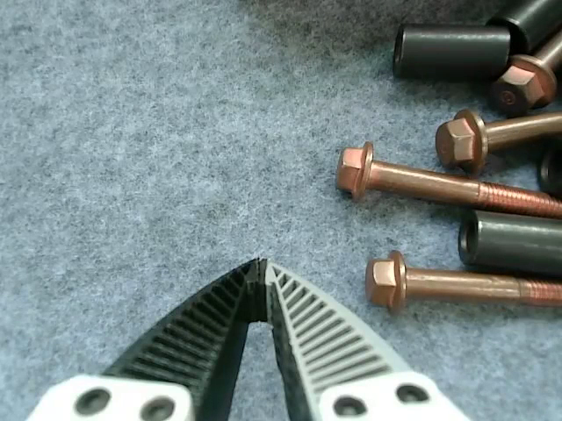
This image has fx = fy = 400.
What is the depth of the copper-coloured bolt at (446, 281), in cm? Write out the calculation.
Actual size ~ 5.3 cm
Opposite edges: (365, 281), (549, 281)
Size in pixels = 549 - 365 = 184 px
Depth = focal length * actual size / size in pixels = 400 * 5.3 / 184 = 11.5 cm
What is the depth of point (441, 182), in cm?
12.2
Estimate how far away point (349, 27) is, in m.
0.141
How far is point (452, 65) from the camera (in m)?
0.129
